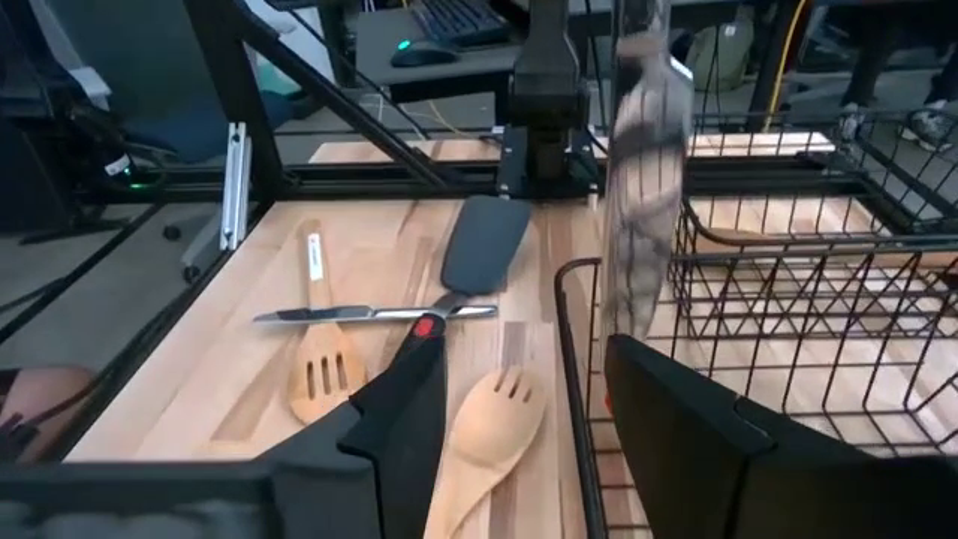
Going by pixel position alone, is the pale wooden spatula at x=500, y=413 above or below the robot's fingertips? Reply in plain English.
The pale wooden spatula at x=500, y=413 appears below the robot's fingertips in the photo.
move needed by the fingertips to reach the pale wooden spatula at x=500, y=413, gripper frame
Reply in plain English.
Travel 0.002 meters left, 0.166 meters down and 0.195 meters forward.
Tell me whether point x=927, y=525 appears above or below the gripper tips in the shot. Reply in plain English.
In the shot, point x=927, y=525 is below the gripper tips.
